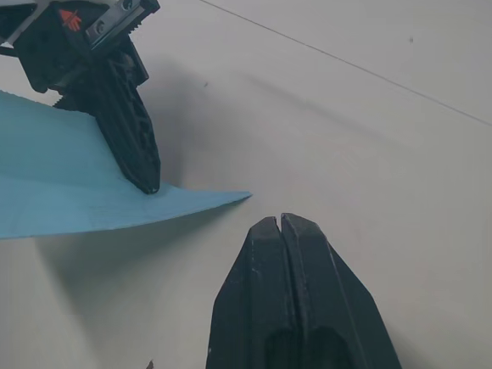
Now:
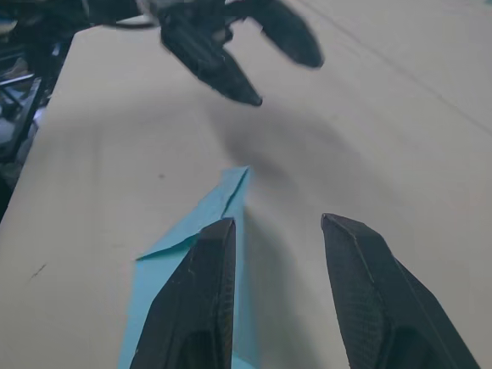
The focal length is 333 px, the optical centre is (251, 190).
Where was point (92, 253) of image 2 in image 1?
out of view
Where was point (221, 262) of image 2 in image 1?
on the gripper
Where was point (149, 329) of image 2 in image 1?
on the gripper
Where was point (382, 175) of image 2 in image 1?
[261, 131]
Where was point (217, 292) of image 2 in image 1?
on the gripper
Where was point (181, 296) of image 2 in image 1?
on the gripper
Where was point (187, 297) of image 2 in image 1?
on the gripper
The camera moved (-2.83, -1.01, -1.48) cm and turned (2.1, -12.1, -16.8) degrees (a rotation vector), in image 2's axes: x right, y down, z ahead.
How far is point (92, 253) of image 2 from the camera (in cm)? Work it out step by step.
In image 1: out of view, so can't triangulate
Estimated depth ≈ 21.6 cm
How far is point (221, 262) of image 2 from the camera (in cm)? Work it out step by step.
In image 1: it moves with the camera, so can't triangulate
Estimated depth ≈ 7.2 cm
